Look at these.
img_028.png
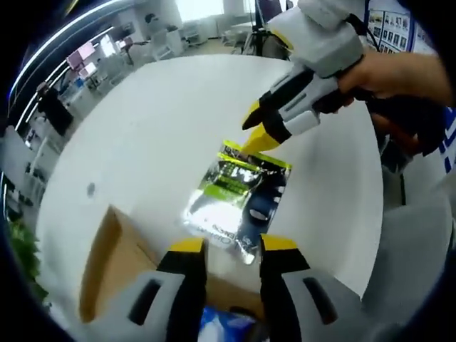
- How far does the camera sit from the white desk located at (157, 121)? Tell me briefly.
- That's 32.2 cm.
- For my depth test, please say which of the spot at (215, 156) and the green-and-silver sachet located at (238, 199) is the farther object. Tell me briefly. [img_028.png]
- That's the spot at (215, 156).
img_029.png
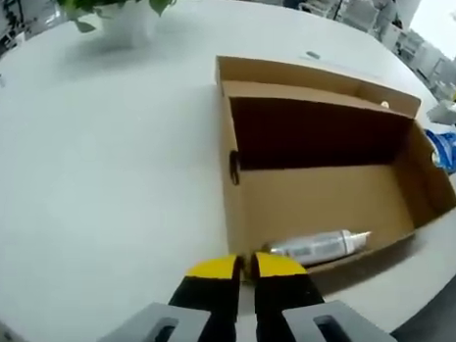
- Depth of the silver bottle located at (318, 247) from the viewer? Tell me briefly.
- 17.2 cm, roughly.
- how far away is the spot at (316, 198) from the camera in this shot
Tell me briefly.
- I'd say 21.7 cm.
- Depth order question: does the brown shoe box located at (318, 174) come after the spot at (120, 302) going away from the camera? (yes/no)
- yes
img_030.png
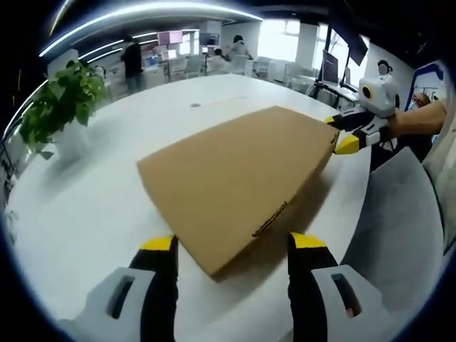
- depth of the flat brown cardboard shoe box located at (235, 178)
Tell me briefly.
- Around 12.5 cm.
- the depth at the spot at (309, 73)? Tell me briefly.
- 347.8 cm.
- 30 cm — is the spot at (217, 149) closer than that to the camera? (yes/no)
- yes
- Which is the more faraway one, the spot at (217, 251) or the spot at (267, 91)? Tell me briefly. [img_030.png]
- The more distant is the spot at (267, 91).
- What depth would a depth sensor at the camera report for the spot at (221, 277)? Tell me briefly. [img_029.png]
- The spot at (221, 277) sits about 8.7 cm away.
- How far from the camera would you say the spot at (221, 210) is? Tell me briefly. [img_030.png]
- Around 10.5 cm.
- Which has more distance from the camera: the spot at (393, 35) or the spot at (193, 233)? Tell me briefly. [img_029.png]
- The spot at (393, 35), by depth.
